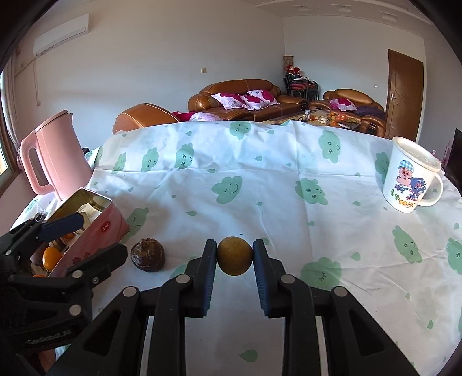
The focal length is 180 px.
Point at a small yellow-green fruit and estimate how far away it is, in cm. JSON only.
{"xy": [234, 256], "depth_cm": 10.6}
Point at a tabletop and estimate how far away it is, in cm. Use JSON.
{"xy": [260, 188], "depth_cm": 26.2}
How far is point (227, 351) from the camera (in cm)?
10.2
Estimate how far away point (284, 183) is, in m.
0.263
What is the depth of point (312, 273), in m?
0.146
